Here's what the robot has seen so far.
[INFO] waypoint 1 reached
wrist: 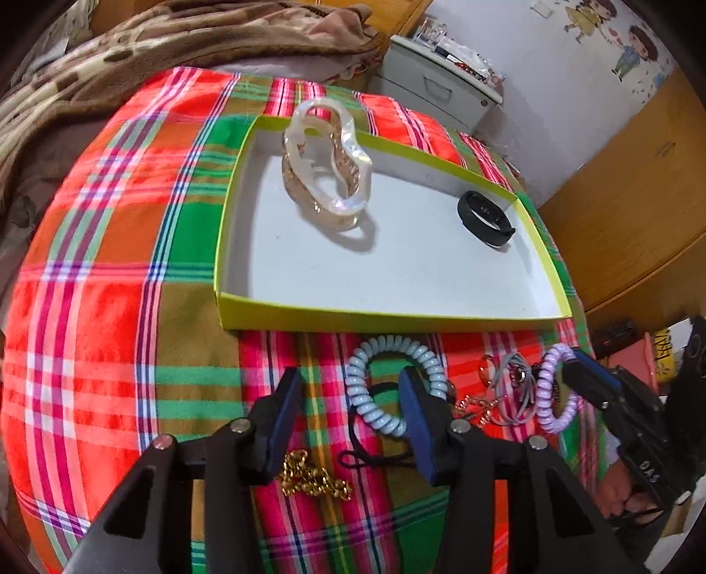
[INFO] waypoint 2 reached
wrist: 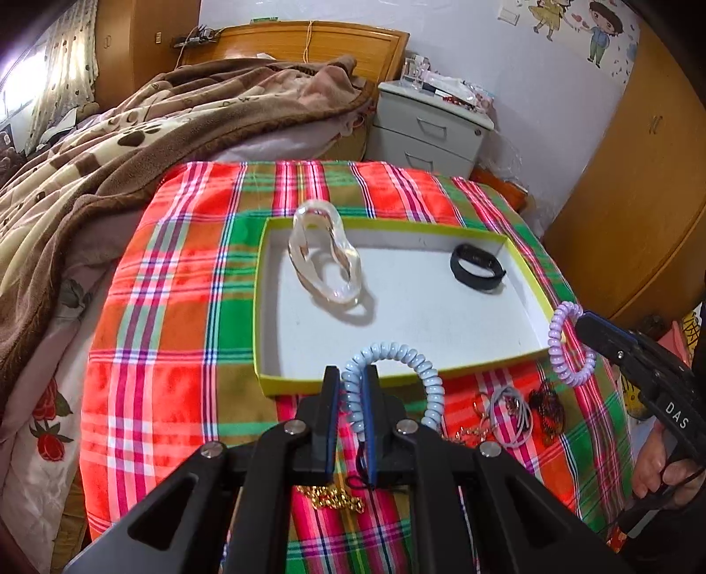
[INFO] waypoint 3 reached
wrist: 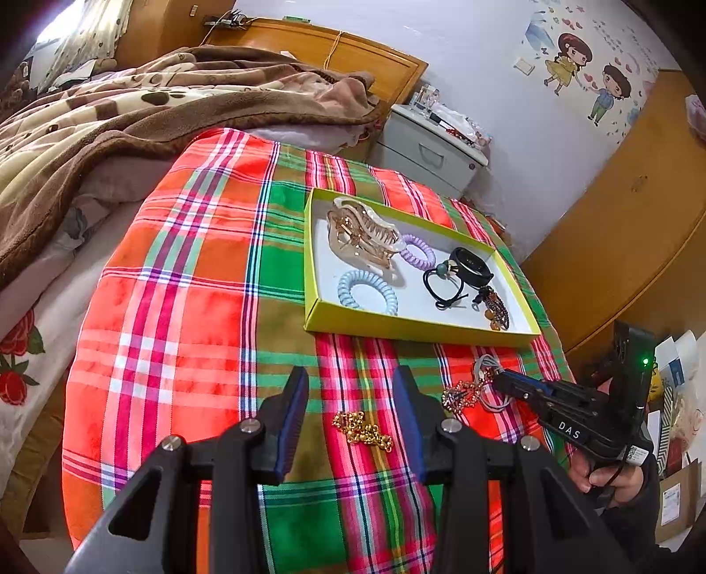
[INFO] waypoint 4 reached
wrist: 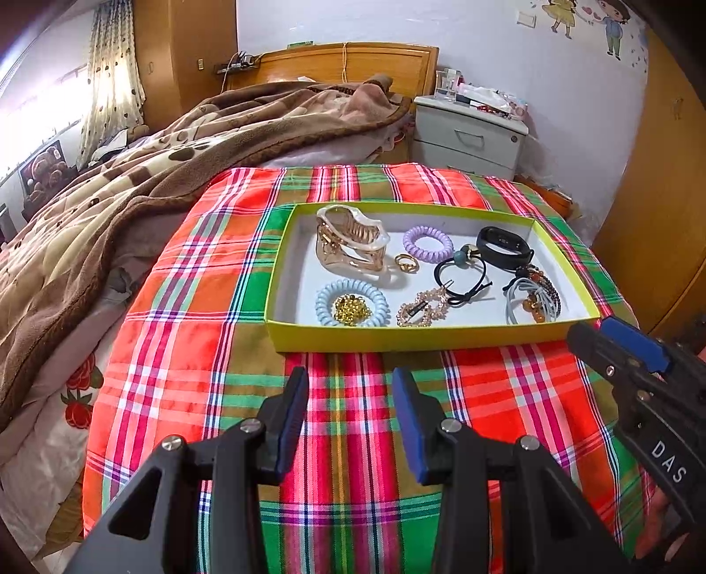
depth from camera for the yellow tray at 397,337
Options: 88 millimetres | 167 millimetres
167 millimetres
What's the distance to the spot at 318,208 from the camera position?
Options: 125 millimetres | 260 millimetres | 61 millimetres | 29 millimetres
260 millimetres
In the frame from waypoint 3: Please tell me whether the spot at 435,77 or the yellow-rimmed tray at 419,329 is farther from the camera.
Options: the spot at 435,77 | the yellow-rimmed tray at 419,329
the spot at 435,77
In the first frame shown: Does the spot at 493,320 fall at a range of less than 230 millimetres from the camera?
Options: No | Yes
Yes
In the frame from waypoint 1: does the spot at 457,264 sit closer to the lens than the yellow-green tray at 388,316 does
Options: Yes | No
No
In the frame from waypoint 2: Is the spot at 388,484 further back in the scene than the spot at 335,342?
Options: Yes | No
No
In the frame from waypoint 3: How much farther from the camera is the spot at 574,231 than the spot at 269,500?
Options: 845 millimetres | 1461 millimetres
845 millimetres
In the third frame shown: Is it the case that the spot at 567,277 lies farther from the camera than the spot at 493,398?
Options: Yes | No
Yes
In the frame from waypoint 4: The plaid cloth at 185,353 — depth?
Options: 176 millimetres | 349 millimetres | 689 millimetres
176 millimetres
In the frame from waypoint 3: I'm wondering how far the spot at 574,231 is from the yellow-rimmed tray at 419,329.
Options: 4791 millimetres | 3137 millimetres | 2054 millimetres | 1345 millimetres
1345 millimetres
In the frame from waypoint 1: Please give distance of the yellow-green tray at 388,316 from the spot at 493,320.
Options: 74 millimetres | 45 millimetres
74 millimetres
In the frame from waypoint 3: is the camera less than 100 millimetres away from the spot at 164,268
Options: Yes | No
No
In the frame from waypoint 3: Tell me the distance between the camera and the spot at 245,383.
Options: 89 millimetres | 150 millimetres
150 millimetres
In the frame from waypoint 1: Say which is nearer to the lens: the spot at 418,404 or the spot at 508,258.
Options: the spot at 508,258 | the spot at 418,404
the spot at 418,404
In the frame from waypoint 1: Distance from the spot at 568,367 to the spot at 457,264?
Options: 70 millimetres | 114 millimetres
114 millimetres
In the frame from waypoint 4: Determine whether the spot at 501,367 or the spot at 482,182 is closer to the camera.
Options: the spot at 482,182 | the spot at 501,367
the spot at 501,367
